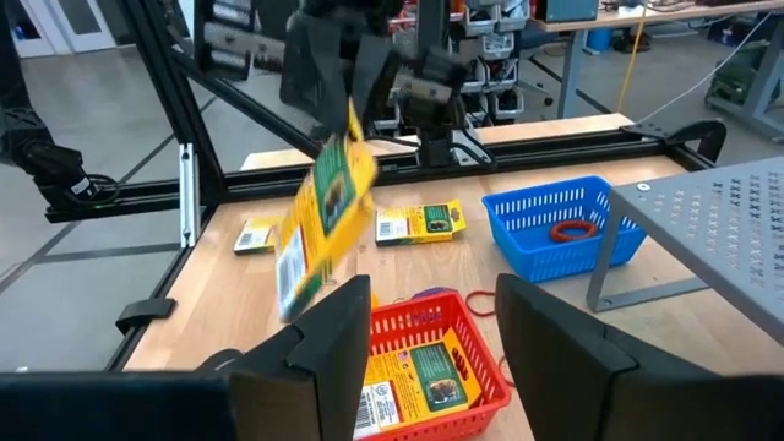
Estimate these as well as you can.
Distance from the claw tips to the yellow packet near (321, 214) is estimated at eleven centimetres.
